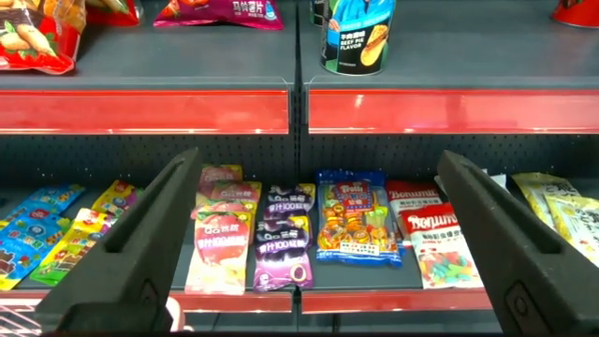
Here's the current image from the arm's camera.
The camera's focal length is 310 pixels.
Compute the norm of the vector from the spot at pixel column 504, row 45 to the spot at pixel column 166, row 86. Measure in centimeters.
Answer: approx. 36.2 cm
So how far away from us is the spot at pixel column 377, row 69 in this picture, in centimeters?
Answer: approx. 28.9 cm
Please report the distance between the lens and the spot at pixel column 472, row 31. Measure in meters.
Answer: approx. 0.379 m
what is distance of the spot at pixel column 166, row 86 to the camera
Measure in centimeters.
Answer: approx. 27.0 cm
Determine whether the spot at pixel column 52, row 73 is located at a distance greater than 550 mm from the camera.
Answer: no
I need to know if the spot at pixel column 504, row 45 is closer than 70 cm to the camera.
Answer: yes
